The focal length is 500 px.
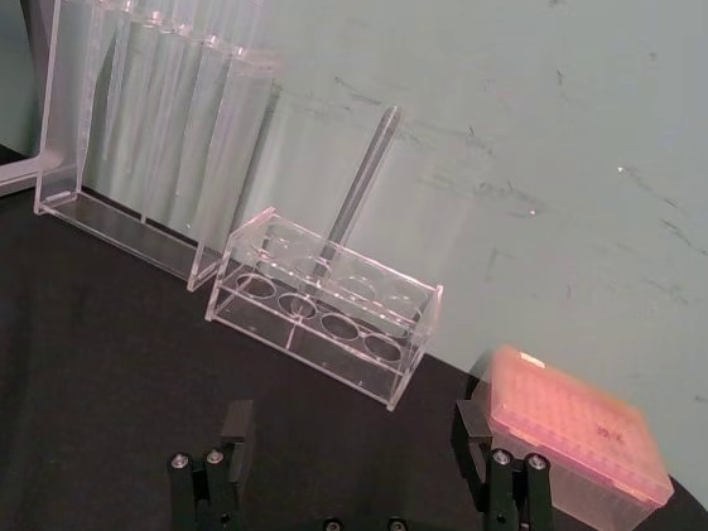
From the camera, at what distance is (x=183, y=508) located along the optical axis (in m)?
0.125

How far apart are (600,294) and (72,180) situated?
446mm

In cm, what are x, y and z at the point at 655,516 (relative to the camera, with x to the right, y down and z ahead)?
(22.2, 18.5, 37.6)

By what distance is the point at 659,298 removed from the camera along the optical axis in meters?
0.374

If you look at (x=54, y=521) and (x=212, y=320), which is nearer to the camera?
(x=54, y=521)

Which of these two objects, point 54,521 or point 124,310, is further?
point 124,310

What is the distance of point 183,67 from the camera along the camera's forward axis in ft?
1.278

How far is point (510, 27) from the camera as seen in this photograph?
13.07 inches

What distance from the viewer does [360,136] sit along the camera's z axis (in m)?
0.386

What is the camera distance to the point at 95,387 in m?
0.282

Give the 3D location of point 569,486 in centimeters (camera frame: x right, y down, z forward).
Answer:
(14.0, 14.3, 32.8)

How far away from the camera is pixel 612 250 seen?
370mm

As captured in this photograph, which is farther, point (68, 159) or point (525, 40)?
point (68, 159)

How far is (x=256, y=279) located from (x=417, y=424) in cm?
17.2

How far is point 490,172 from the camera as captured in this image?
0.371m

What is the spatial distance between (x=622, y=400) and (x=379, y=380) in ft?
0.669

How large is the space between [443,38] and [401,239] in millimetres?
152

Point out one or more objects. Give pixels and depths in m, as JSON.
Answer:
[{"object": "low rack", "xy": [323, 315], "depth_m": 0.409}]
